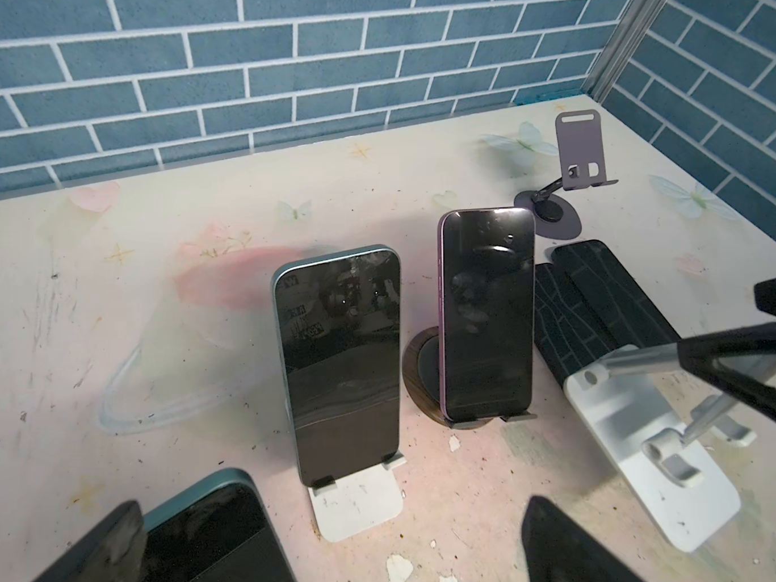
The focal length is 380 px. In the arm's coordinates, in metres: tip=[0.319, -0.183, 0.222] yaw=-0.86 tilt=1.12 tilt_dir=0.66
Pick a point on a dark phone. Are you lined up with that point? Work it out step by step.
Dark phone: pixel (486, 239)
Spot straight below the gripper: (301, 561)
Gap right in the picture ≈ 0.116 m
Gap up in the picture ≈ 0.168 m
Picture right, in the arm's axes = (cos(yaw), sin(yaw)) = (cos(-0.86), sin(-0.86)) = (0.652, -0.758)
Picture up, in the arm's axes = (-sin(yaw), cos(yaw)) = (0.758, 0.652)
Move = gap right × picture right + gap up × picture up = 0.116 × (0.652, -0.758) + 0.168 × (0.758, 0.652) = (0.203, 0.022) m
Target = tip + move = (0.319, -0.183) + (0.203, 0.022) = (0.522, -0.161) m
Length of the move = √(0.203² + 0.022²) = 0.204 m
Lined up (within 0.02 m)? 0.204 ≥ 0.02, so no
